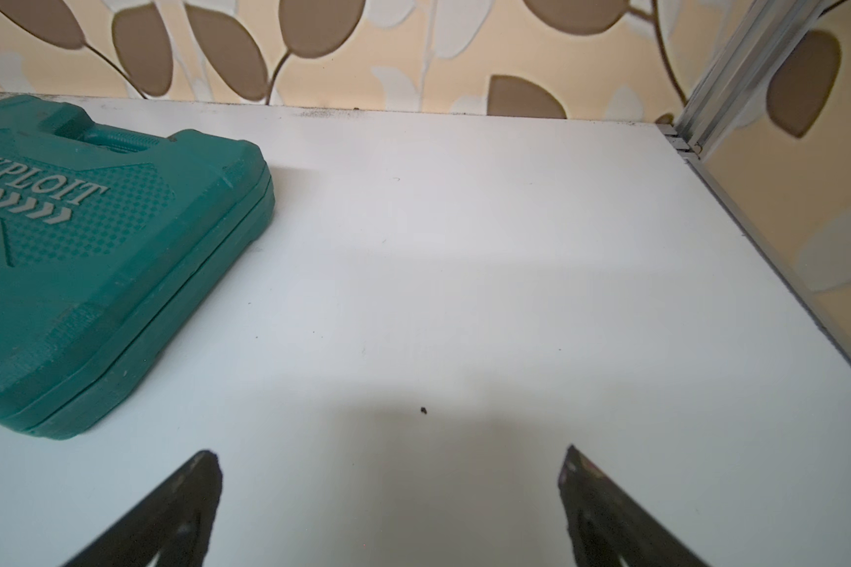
| the green case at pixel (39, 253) gripper-relative location | Left 181 mm, then up 27 mm, then forward 93 mm. |
